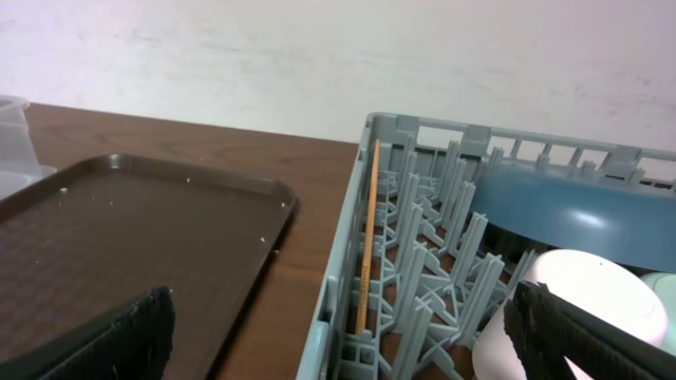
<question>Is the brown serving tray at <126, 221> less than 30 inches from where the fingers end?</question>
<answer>Yes</answer>
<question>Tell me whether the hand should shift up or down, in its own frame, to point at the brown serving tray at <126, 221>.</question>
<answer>down</answer>
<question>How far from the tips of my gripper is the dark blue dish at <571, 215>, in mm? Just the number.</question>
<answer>243</answer>
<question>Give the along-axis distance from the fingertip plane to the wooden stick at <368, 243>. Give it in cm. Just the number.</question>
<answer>20.1</answer>
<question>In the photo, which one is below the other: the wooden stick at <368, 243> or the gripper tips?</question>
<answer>The gripper tips</answer>
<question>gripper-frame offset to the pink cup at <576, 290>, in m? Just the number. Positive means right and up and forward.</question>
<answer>0.118, -0.044, 0.060</answer>
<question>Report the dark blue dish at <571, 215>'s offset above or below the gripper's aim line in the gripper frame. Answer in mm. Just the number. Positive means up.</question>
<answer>-55</answer>
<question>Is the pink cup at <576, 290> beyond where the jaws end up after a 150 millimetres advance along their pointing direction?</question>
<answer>No</answer>
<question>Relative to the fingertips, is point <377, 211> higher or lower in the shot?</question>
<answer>Higher</answer>
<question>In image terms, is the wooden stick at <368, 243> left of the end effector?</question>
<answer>No</answer>
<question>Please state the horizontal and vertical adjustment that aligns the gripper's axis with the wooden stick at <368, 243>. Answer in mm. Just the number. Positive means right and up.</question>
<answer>30, -110</answer>
